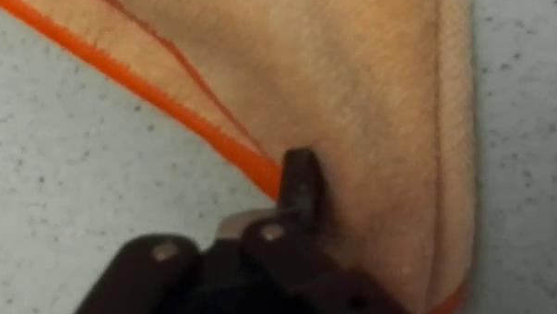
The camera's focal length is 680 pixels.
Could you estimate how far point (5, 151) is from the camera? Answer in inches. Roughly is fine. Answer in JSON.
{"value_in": 8}
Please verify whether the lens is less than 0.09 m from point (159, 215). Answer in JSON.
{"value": false}
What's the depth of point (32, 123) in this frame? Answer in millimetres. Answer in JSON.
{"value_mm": 198}
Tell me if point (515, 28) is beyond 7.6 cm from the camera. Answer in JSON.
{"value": true}
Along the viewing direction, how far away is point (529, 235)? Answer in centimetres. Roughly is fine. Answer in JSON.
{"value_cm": 18}
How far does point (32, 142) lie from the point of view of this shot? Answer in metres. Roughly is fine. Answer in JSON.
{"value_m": 0.20}
